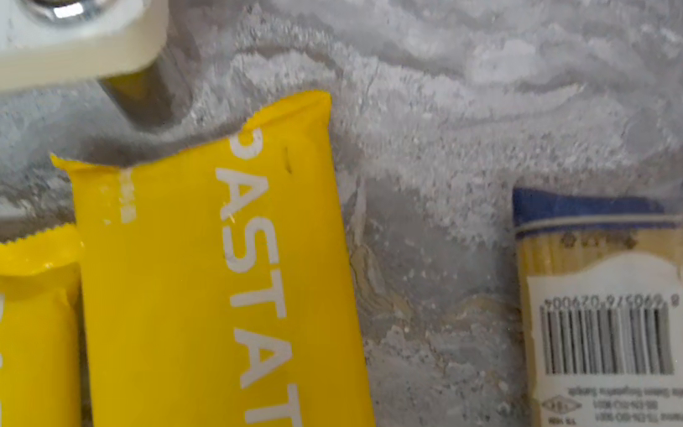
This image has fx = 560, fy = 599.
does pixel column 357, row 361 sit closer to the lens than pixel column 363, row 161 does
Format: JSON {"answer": true}
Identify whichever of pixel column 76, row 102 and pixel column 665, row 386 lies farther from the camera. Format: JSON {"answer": "pixel column 76, row 102"}
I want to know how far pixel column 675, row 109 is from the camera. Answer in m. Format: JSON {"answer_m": 0.202}
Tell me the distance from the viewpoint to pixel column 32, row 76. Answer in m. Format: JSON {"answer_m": 0.145}
